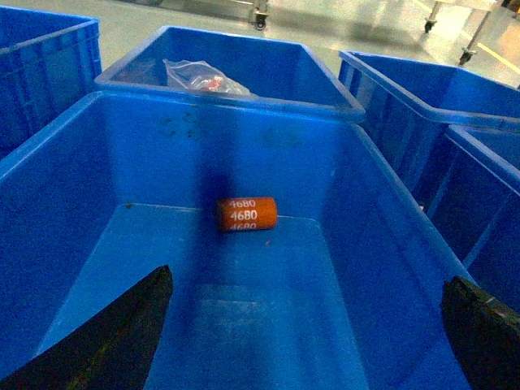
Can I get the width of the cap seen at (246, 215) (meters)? 0.043 metres
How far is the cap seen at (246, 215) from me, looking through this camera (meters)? 0.436 metres
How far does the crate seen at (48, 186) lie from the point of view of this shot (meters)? 0.283 metres
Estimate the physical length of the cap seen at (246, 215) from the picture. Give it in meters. 0.082 metres
